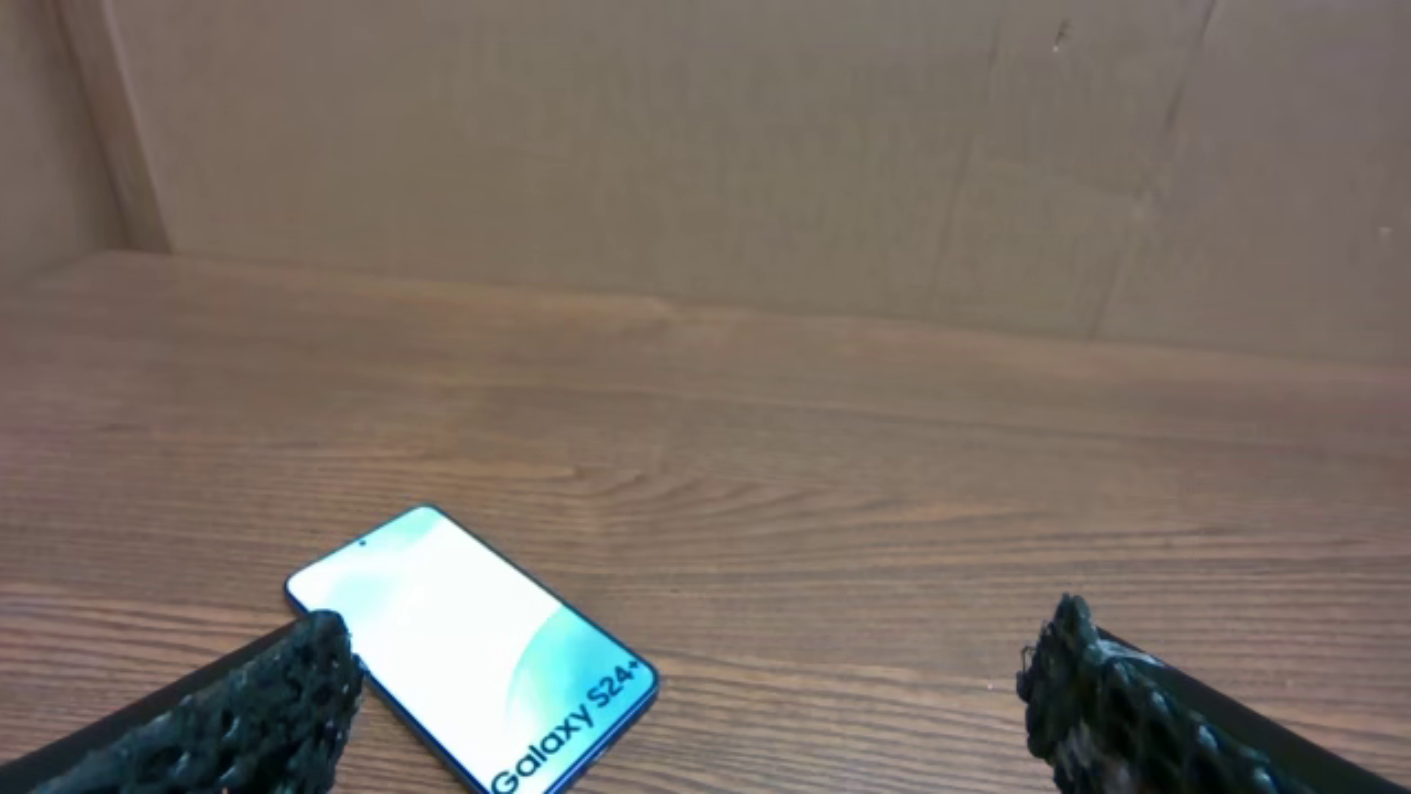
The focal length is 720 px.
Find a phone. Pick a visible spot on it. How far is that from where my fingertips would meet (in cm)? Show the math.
Where the fingertips would meet: pixel (700, 651), depth ≈ 9.5 cm
Phone: pixel (516, 687), depth ≈ 26.9 cm
Forward = object depth - fingertip depth = 26.9 - 9.5 = 17.4 cm
Right of the fingertips ≈ -7.1 cm
Down from the fingertips ≈ 7.5 cm
Total distance = sqrt(forward^2 + right^2 + down^2) = sqrt(17.4^2 + (-7.1)^2 + 7.5^2) = 20.2 cm
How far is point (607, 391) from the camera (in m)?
0.47
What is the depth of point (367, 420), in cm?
42.9
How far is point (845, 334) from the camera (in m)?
0.57
